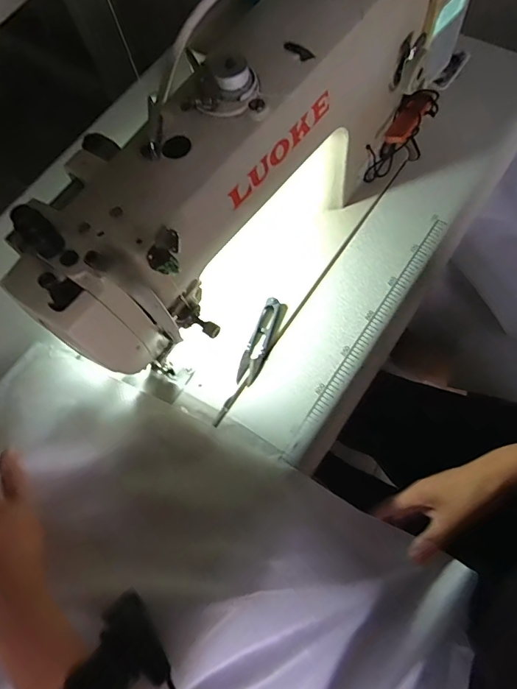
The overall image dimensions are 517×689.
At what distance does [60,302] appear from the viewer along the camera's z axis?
26.8 centimetres

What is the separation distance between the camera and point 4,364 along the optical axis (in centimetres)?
53.8

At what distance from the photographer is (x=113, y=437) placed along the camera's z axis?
0.443 m

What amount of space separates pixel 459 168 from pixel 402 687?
1.977ft

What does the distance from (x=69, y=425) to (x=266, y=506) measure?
21.8 cm

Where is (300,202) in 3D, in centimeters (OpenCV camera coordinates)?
(5.0, -17.0, 51.5)

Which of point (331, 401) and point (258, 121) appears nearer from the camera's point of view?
point (258, 121)

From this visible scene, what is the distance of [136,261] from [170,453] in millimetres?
230

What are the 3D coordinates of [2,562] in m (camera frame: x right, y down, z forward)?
(-0.199, 0.169, 0.335)

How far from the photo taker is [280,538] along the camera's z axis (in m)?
0.415

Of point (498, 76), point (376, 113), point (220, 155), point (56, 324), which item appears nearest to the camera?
point (56, 324)

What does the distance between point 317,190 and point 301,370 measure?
21.5 centimetres

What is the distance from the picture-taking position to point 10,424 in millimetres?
440

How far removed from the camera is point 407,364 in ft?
3.946

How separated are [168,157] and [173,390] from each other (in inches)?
9.70

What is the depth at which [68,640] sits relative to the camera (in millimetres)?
335

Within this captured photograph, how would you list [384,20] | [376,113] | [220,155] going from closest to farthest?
[220,155] → [384,20] → [376,113]

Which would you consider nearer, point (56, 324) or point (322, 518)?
point (56, 324)

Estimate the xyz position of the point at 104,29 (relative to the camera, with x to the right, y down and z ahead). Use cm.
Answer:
(-37.8, -77.4, 106.1)

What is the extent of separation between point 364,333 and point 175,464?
0.245 m

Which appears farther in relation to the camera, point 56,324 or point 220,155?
point 220,155

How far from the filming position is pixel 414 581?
1.571ft

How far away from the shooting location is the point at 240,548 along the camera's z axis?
0.413 m
